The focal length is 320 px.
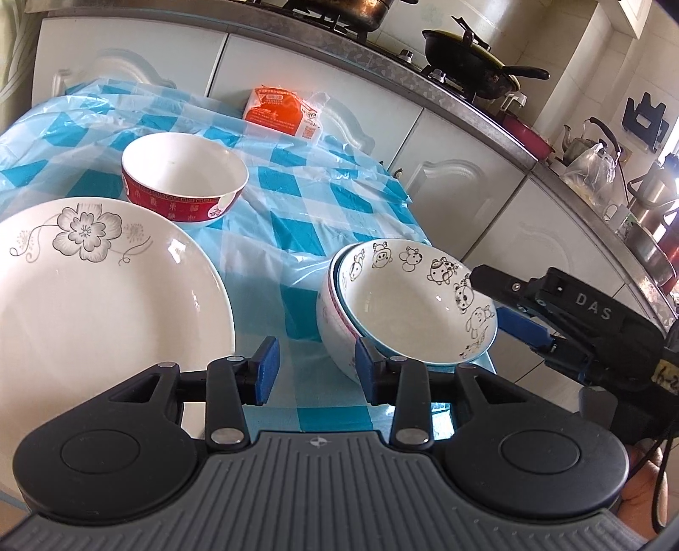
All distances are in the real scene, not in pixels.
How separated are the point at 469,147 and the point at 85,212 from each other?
74.3 cm

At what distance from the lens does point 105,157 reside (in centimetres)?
26.2

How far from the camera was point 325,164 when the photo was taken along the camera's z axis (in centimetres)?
48.1

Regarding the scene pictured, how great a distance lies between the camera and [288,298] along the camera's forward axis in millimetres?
254

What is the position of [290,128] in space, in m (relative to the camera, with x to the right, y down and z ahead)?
(-0.058, -0.231, 0.455)

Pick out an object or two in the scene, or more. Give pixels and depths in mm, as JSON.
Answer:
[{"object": "blue-and-white checked plastic cover", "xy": [296, 203], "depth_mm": 365}, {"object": "blue cartoon-animal bowl", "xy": [418, 296], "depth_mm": 243}, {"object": "red-and-white bowl", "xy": [184, 178], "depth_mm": 271}, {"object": "large flowered plate", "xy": [98, 288], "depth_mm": 155}, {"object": "orange packet", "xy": [279, 110], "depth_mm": 438}]

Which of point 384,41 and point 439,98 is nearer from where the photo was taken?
point 439,98

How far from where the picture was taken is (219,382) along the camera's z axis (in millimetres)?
82

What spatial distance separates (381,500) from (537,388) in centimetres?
83.6

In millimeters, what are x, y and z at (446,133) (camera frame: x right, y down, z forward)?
(263, -315, 612)

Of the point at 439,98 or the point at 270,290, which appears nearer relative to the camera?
the point at 270,290

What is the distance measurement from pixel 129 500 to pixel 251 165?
398 millimetres

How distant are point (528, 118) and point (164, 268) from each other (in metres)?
1.30

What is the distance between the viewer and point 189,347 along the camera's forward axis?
15.2 centimetres

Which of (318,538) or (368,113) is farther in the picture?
(368,113)

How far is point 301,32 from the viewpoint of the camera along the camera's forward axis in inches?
15.54

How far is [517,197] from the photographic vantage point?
2.525 ft

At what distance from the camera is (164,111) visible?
393 mm
